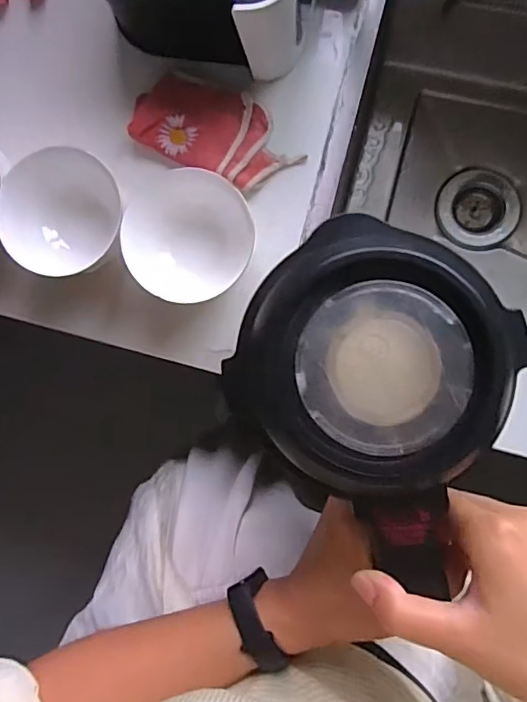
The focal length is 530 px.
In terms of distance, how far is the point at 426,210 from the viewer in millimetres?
736

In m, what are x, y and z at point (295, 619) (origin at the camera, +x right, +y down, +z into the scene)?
(0.020, 0.165, 0.343)

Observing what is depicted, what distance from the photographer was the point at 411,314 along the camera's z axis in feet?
0.80

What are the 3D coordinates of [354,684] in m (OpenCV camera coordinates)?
(0.057, 0.209, 0.352)

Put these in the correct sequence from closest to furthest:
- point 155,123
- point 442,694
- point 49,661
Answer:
1. point 49,661
2. point 442,694
3. point 155,123

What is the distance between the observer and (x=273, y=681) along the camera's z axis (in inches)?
13.56

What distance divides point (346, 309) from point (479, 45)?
2.223 ft

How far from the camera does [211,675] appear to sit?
1.124 feet

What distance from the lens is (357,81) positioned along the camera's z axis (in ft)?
1.73

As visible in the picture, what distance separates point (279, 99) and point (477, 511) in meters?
0.43

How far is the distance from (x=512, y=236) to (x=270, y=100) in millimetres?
404

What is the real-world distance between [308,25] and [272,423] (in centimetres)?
45.0

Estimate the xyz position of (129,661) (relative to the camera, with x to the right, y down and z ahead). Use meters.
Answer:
(-0.083, 0.192, 0.344)

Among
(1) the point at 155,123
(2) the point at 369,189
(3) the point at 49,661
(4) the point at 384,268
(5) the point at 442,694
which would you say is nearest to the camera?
(4) the point at 384,268

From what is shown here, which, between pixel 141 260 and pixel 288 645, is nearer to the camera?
pixel 288 645

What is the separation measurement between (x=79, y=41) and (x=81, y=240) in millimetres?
253

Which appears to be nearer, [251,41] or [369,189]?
[251,41]

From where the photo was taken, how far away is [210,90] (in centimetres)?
53.4

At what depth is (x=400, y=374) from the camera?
24.6 cm

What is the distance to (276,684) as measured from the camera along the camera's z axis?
0.34 meters

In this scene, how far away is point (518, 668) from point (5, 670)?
277 mm

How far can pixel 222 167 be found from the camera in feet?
1.70

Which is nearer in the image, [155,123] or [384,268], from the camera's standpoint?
[384,268]
